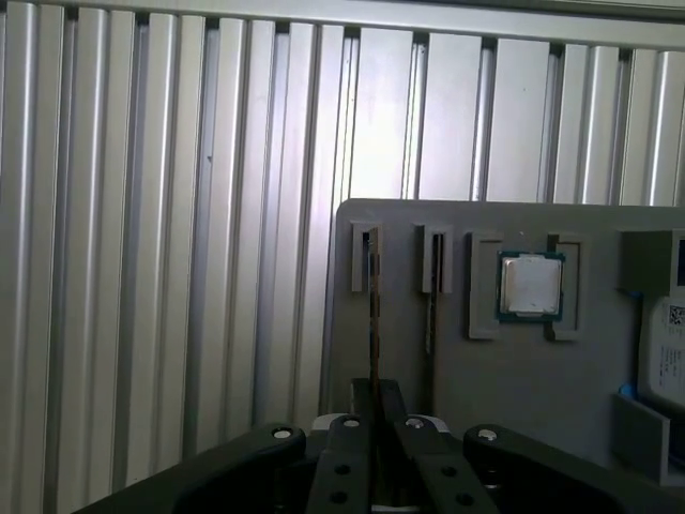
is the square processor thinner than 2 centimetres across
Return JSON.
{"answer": false}
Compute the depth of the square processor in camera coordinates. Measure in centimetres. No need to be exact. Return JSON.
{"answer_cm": 22}
